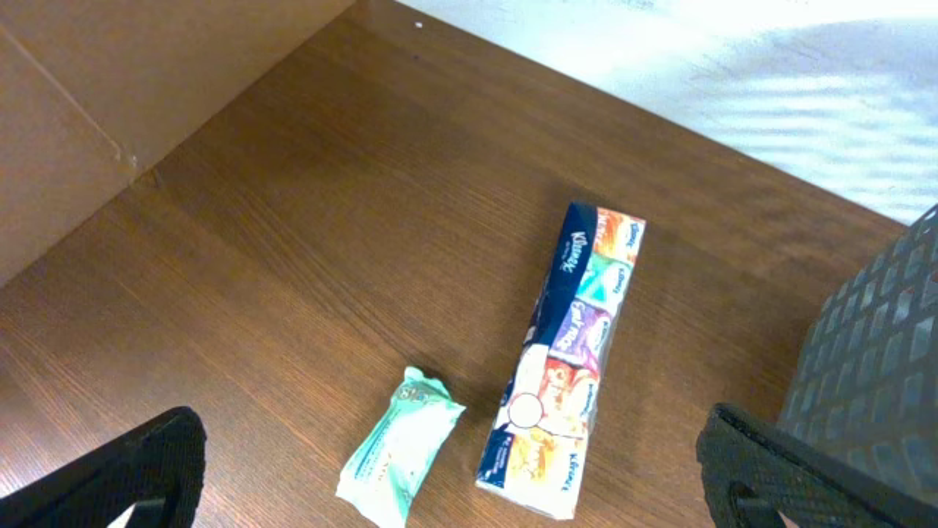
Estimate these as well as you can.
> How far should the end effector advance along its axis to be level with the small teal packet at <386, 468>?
18.6 cm
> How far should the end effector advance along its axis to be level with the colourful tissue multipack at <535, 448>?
18.8 cm
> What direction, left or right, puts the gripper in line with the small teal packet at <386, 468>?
left
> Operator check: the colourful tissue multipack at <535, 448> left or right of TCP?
right
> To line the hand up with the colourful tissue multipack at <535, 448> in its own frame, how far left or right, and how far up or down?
5.0 cm right, then 20.6 cm down
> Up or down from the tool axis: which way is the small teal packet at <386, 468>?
down
